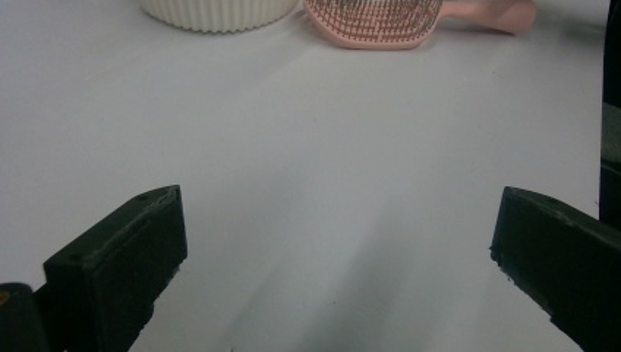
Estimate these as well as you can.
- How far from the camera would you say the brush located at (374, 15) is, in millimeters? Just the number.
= 279
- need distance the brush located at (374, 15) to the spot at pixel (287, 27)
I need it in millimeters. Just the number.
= 77
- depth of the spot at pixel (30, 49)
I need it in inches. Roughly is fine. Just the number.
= 8
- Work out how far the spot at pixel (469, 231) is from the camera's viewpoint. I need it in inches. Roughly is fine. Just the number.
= 7
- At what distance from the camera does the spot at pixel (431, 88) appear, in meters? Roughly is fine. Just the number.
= 0.24
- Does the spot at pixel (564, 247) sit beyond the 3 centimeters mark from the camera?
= Yes.
